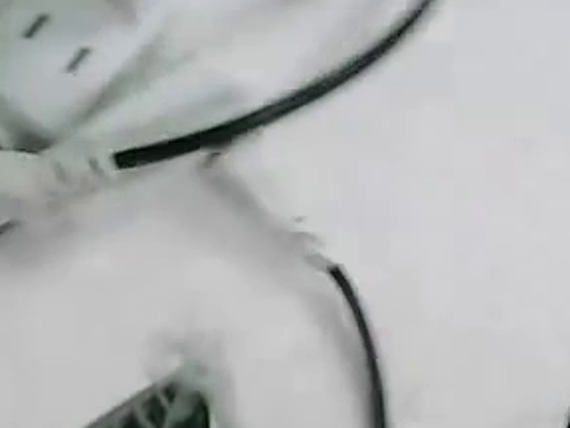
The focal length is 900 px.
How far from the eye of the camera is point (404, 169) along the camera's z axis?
210 millimetres

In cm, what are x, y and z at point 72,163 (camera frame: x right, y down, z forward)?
(-4.6, -1.1, 19.3)

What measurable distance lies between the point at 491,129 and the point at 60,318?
0.355 ft

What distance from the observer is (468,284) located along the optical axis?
215 mm

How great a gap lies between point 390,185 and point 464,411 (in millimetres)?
57

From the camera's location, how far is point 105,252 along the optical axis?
7.71 inches

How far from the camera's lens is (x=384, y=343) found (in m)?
0.211

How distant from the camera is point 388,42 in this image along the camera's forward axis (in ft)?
0.685

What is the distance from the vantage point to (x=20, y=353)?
193 mm

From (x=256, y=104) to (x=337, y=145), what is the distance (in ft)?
0.069

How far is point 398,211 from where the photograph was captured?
0.689ft

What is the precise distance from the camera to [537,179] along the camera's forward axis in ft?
0.712

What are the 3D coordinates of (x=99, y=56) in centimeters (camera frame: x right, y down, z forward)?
(-4.0, -3.4, 19.2)

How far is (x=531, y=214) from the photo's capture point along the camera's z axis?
0.713ft

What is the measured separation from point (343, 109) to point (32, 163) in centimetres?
7.0

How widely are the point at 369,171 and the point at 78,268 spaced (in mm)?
69

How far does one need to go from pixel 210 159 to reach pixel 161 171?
0.037ft

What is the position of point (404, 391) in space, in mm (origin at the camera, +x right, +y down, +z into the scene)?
(28, 42, 213)
